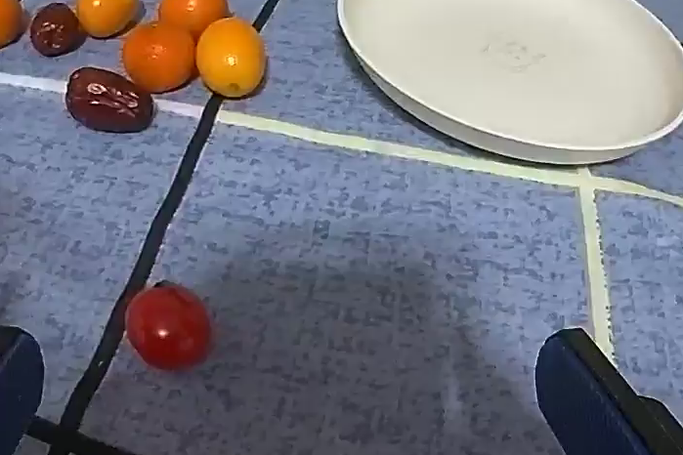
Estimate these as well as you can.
> Would the left arm have the shorter reach to the date at (105, 102), if arms stood at the photo's left and right edges?
Yes
> If a torch held at the camera lights two identical objects, which ends up lit more strongly, the red tomato at (165, 317) or the biggest orange at (192, 4)?
The red tomato
